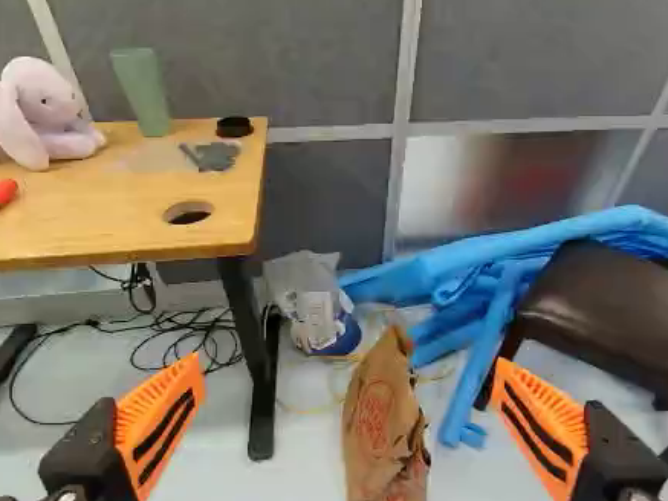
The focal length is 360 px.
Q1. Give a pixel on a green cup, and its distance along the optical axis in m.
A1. <142, 92>, 0.847m

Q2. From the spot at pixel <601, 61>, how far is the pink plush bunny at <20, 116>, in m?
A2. 1.419

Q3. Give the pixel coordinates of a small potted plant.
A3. small potted plant not visible

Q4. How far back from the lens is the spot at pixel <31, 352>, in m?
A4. 1.255

